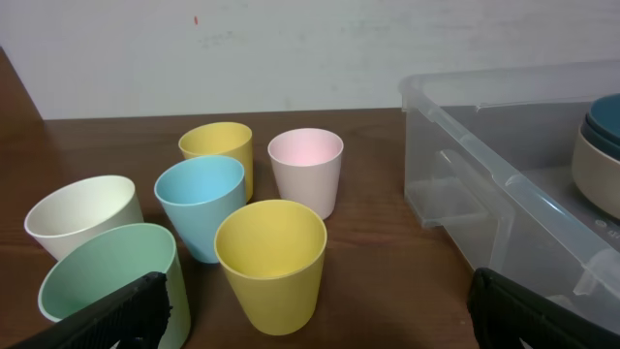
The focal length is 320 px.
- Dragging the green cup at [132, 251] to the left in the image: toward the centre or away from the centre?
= away from the centre
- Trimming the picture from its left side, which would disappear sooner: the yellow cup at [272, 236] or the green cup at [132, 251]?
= the green cup
